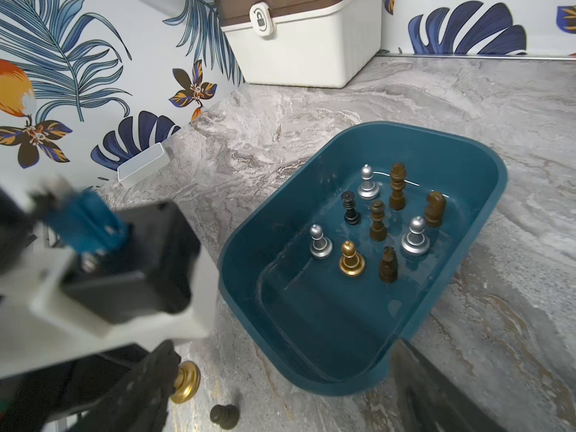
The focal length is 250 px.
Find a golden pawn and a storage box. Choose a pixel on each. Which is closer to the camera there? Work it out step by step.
Golden pawn: pixel (351, 260), depth ≈ 24.2 cm
Storage box: pixel (324, 40), depth ≈ 44.6 cm
Depths: 24.2 < 44.6
Closer: golden pawn
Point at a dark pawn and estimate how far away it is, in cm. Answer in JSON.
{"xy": [351, 217], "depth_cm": 28.3}
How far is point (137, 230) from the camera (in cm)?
8.2
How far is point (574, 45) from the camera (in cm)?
36.8
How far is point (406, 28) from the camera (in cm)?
51.7
